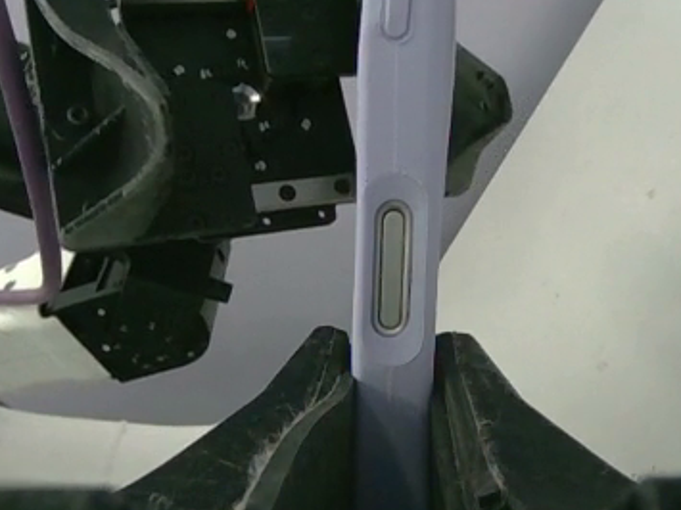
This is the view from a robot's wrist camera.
Seen from the camera, point (666, 353) lies at a depth of forty-six centimetres.
From the lens, point (175, 415) is about eighty-six centimetres away.
Of point (666, 208) and point (472, 246), the camera is closer to point (666, 208).
